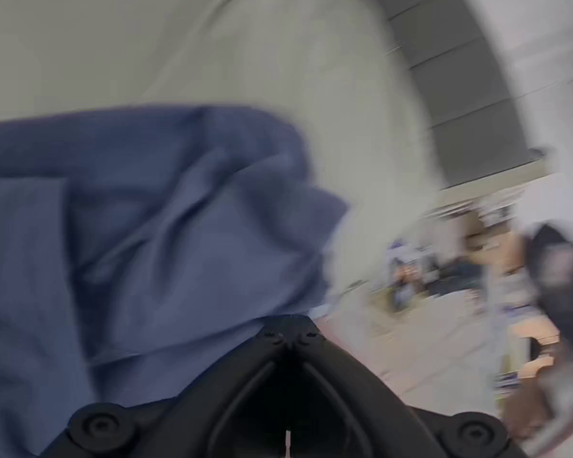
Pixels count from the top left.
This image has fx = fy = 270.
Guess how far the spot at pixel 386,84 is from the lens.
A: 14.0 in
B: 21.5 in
B
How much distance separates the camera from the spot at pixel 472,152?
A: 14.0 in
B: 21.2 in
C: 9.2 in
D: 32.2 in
B
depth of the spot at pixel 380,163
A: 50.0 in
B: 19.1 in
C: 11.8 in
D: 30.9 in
B
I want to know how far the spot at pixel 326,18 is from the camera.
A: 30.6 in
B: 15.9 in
B
